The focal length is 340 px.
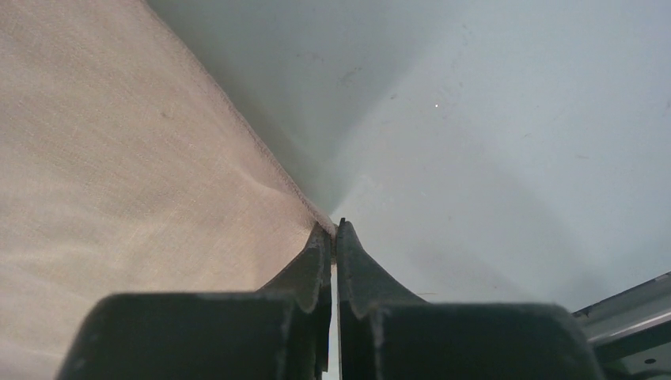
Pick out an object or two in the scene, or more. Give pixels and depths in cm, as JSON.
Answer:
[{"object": "napkin", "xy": [119, 157], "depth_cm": 17.6}]

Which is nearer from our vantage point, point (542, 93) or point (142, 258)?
point (542, 93)

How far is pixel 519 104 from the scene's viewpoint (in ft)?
0.475

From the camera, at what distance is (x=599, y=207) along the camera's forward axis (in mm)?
170

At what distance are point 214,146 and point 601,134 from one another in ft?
0.583

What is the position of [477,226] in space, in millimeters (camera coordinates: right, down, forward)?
(75, 20, 184)

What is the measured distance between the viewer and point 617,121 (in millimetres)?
145

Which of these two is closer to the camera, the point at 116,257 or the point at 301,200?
the point at 301,200

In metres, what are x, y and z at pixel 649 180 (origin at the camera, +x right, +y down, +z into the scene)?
(0.147, -0.004, 0.159)

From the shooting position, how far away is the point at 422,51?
137mm

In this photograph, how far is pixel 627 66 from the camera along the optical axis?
0.133 metres

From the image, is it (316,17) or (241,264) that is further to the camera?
(241,264)

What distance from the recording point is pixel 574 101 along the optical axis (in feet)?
0.466

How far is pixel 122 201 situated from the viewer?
0.193m

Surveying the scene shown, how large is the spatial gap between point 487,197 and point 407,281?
0.244ft

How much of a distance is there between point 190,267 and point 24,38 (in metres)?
0.144

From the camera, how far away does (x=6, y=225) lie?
211 millimetres

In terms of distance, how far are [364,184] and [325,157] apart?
0.080 ft
